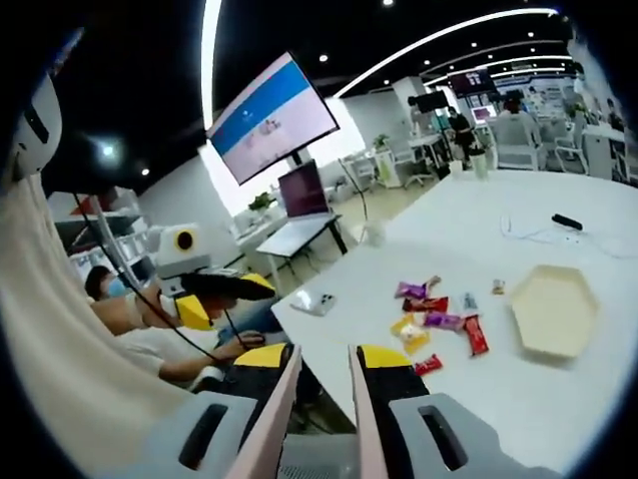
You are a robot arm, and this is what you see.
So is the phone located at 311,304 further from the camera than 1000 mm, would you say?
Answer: No.
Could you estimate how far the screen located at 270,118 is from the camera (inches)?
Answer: It's roughly 27.4 in from the lens.
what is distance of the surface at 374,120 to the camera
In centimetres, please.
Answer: Estimated at 514.3 cm.
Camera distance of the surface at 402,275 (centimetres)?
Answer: Roughly 50.6 cm.
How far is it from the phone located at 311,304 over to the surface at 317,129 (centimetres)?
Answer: ~56.5 cm
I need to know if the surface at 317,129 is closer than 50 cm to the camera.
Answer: No.
